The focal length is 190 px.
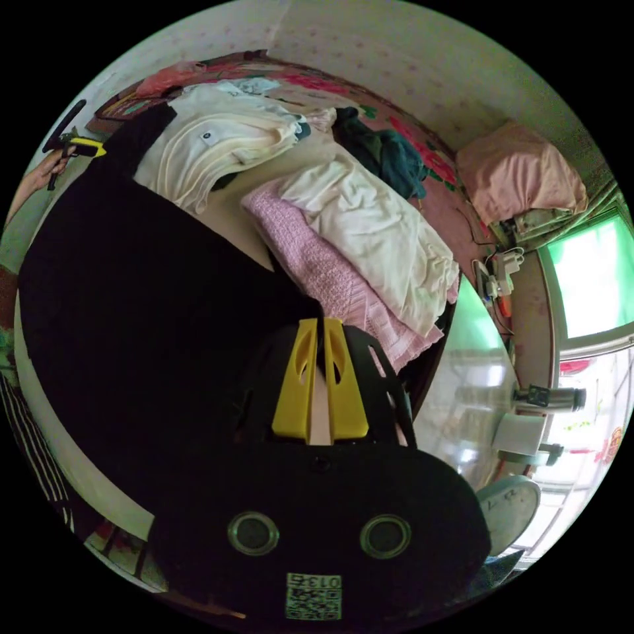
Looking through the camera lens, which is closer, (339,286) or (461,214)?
(339,286)

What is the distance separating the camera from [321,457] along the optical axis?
0.047 metres

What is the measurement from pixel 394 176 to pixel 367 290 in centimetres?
43.9

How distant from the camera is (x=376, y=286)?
238mm

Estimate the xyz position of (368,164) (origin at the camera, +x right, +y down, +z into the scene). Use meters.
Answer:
(0.137, -0.441, 0.395)

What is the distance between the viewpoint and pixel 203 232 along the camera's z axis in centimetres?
22.0

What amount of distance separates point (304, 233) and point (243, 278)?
0.332ft

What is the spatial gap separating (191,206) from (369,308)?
31.5 centimetres

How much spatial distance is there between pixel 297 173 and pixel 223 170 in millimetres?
125

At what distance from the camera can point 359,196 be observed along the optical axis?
0.740 feet

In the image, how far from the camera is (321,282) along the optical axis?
230mm

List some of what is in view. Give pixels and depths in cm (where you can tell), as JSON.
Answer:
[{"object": "plain black cotton t-shirt", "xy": [145, 290]}, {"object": "pale pink knitted cloth", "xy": [330, 277], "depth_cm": 22.9}, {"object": "wall clock", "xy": [512, 512]}, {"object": "cream crumpled garment", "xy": [376, 231], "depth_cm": 23.6}]

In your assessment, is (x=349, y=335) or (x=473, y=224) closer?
(x=349, y=335)

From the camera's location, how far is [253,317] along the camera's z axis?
0.237 meters

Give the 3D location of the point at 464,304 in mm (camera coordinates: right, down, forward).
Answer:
(308, -39, 322)

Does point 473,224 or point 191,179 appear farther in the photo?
point 473,224

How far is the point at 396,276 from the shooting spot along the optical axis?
0.247 metres

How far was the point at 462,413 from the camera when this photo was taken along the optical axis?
286 millimetres
